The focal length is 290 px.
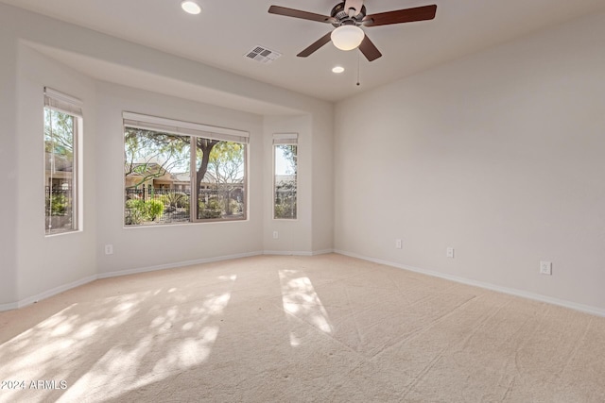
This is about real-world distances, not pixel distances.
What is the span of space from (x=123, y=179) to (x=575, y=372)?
4.82 m

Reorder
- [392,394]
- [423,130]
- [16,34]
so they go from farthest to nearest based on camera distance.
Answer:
[423,130]
[16,34]
[392,394]

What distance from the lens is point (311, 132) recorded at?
16.6 ft

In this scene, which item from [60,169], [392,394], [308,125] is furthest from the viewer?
[308,125]

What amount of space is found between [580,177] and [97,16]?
4.92m

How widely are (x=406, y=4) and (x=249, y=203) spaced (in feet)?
11.8

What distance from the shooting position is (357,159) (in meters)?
4.94

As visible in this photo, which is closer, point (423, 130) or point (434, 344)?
point (434, 344)

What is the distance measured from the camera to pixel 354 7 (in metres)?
2.34

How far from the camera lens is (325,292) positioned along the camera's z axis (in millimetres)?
3203

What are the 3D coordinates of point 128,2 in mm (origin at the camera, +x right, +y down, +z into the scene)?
(-1577, -1803, 2598)

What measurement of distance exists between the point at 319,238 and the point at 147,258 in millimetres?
2753

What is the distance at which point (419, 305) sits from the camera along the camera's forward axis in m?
2.83

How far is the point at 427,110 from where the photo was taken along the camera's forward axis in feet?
13.0

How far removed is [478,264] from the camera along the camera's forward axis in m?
3.45

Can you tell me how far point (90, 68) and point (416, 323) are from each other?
434 centimetres

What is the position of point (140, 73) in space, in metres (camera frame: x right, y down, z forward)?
(-1.91, -1.51, 3.38)

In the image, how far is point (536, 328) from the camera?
2.35 meters

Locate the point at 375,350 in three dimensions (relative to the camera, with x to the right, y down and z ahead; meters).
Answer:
(0.51, 1.04, 2.00)

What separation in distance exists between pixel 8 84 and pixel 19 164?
29.0 inches

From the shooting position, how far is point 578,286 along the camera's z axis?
276cm

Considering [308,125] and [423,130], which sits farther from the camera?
[308,125]

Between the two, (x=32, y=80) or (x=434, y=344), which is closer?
(x=434, y=344)
